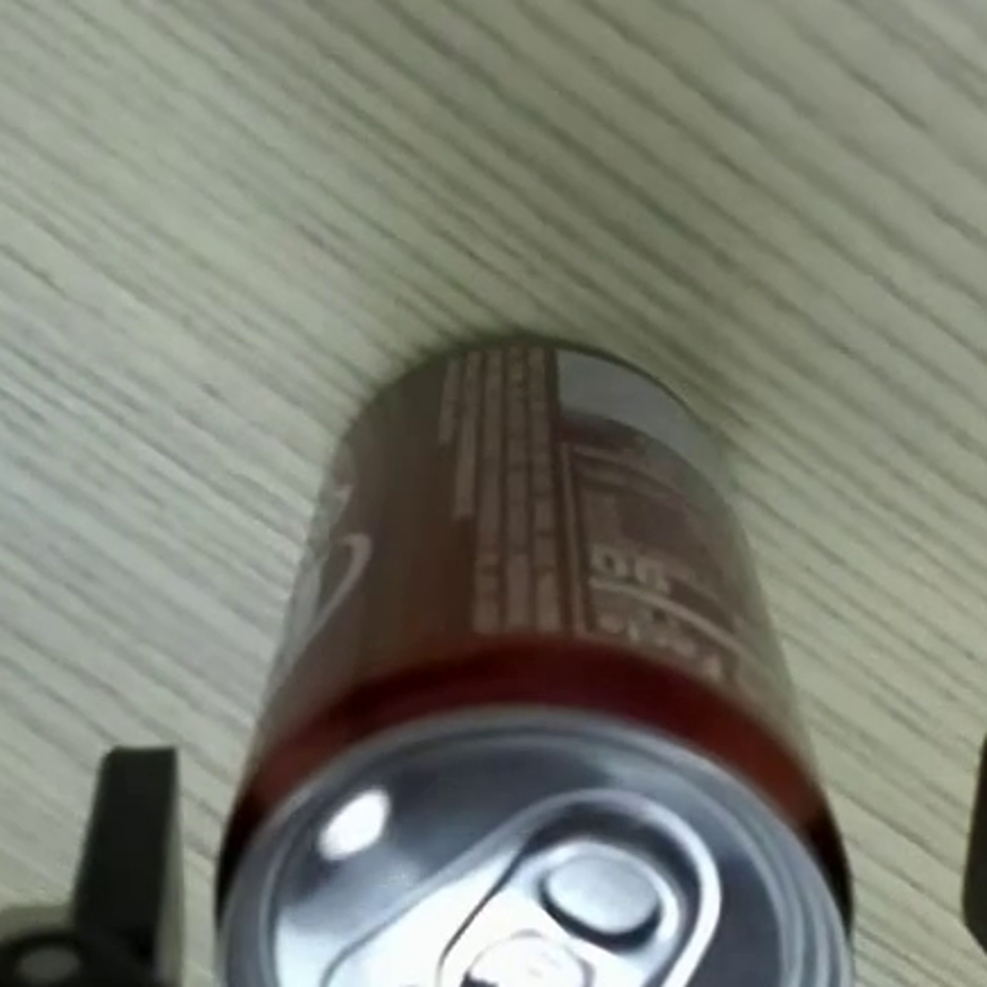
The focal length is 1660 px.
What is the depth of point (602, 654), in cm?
13.8
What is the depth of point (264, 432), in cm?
23.4
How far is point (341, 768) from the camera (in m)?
0.14
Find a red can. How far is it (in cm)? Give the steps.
Position in the image: (536, 743)
Opposite edges: (266, 689), (840, 846)
Apparent size = sqrt((840 - 266)^2 + (846 - 689)^2) = 595 px
Real size ≈ 5.2 cm
Distance from the camera = focal length * real size / apparent size = 1660 * 5.2 / 595 = 14.5 cm
